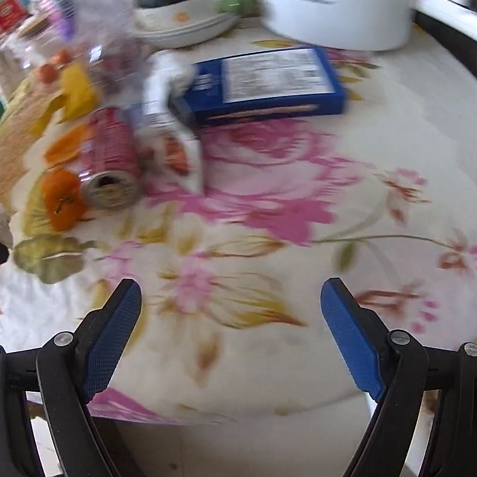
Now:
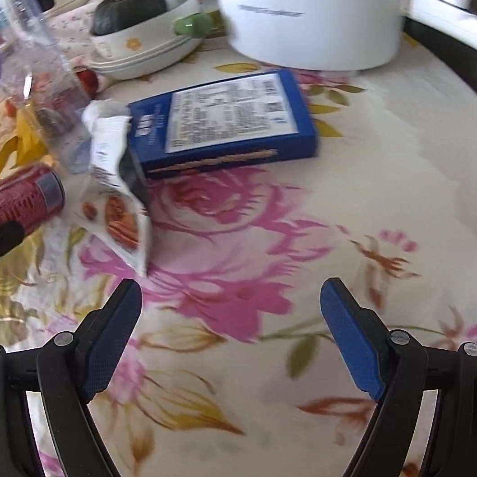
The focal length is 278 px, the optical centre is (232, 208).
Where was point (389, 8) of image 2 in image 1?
[401, 2]
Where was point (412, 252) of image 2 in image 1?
[422, 185]
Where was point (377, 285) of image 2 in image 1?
[397, 206]
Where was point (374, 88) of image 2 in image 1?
[388, 66]
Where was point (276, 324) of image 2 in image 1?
[325, 231]
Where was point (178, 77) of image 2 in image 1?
[221, 48]
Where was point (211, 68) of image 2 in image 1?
[248, 43]
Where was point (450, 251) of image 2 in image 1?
[451, 188]
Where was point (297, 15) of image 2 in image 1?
[330, 3]
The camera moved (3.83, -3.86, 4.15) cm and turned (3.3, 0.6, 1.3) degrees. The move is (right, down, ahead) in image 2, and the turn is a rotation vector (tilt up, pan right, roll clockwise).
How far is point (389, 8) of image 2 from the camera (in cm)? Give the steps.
Match in image 1: (401, 2)
Lens distortion: too large to triangulate
Estimated depth ≈ 17.5 cm
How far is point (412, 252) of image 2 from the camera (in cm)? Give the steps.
Match in image 1: (422, 185)
Lens distortion: too large to triangulate
Estimated depth ≈ 14.7 cm
